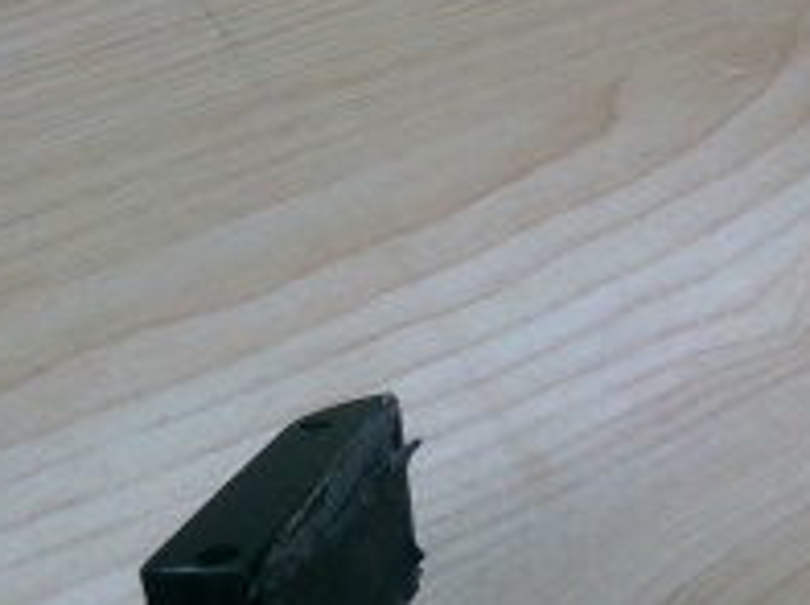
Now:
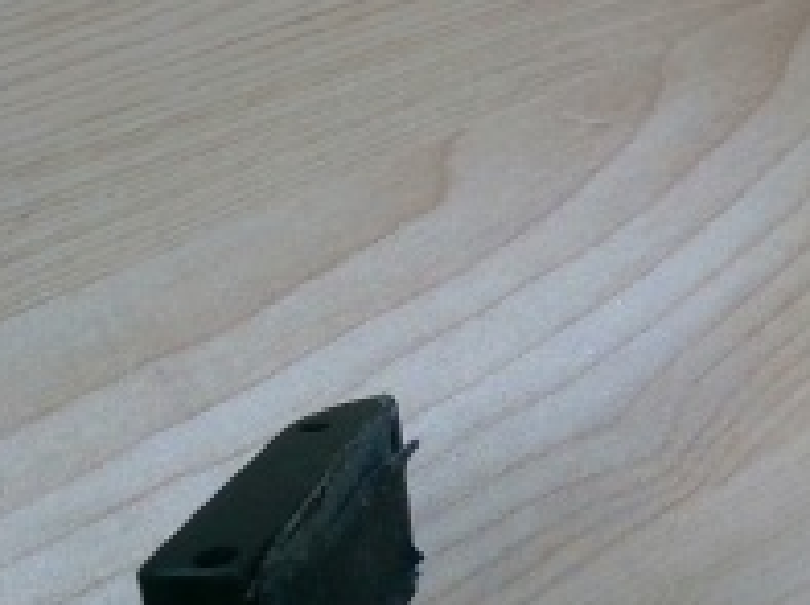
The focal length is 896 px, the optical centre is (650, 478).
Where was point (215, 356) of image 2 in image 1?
[431, 238]
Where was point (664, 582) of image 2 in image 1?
[787, 429]
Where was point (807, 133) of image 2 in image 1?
out of view
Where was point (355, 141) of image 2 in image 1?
[540, 81]
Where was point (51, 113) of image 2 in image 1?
[305, 54]
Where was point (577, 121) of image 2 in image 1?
[722, 71]
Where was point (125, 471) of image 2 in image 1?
[363, 318]
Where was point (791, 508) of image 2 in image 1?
out of view
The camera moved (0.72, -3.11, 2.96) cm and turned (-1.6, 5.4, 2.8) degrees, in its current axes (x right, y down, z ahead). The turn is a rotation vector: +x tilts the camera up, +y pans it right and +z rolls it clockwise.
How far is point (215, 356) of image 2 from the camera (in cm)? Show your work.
Match in image 1: (431, 238)
Lens distortion: small
Corrected for the turn = (431, 238) rotated by (1.6, -5.4, -2.8) degrees = (324, 217)
Parallax in y = 217 - 356 = -139 px
Pixels from centre = 217 - 478 = -261 px
Depth = (focal length × move down - pixels from centre × move ahead) / parallax = (896 × (-3.11) - (-261) × 2.96) / (-139) = (-2786.56 - (-772.56)) / (-139) = -2014 / (-139) = 14.5 cm
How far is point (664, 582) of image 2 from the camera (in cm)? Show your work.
Match in image 1: (787, 429)
Lens distortion: small
Corrected for the turn = (787, 429) rotated by (1.6, -5.4, -2.8) degrees = (699, 400)
Parallax in y = 400 - 582 = -182 px
Pixels from centre = 400 - 478 = -78 px
Depth = (focal length × move down - pixels from centre × move ahead) / parallax = (896 × (-3.11) - (-78) × 2.96) / (-182) = (-2786.56 - (-230.88)) / (-182) = -2555.68 / (-182) = 14.0 cm
